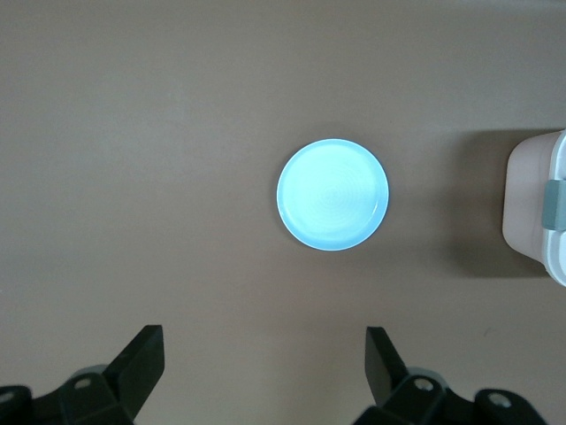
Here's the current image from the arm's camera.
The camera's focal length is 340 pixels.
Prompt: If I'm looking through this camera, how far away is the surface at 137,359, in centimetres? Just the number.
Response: 12.5

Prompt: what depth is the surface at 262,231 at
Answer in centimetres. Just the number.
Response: 59.6

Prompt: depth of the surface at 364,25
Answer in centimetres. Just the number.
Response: 54.8

